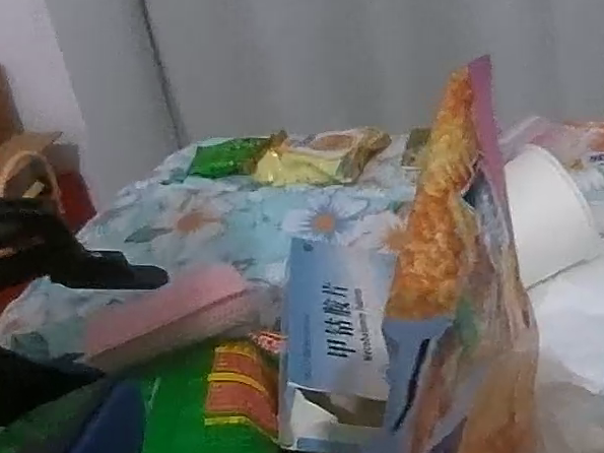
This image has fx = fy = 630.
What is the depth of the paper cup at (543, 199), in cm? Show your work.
Physical size ≈ 6.7 cm
Edge pixels: (529, 145), (563, 269)
Apparent size = √((563 − 529)² + (269 − 145)²) = 129 px
Depth = focal length × physical size ÷ apparent size = 630 × 6.7 ÷ 129 = 32.7 cm
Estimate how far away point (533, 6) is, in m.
1.013
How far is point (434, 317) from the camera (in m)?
0.121
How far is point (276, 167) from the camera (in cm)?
48.5
